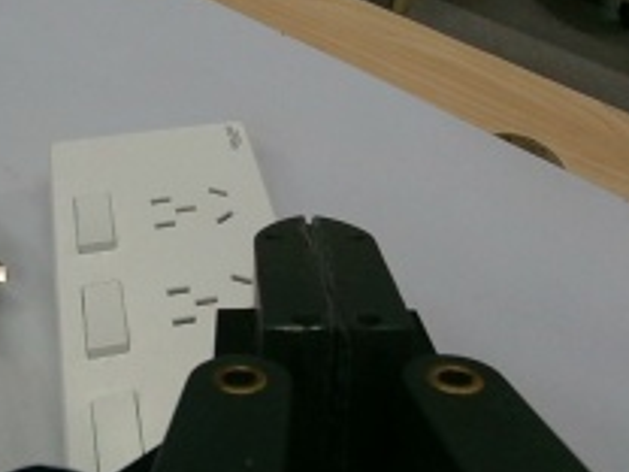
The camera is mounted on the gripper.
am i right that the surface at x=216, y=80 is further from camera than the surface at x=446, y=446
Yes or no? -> yes
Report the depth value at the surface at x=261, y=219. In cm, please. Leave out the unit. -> 25.6
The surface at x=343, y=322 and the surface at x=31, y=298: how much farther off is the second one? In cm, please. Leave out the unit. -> 16.9
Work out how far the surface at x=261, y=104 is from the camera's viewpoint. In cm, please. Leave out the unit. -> 33.8
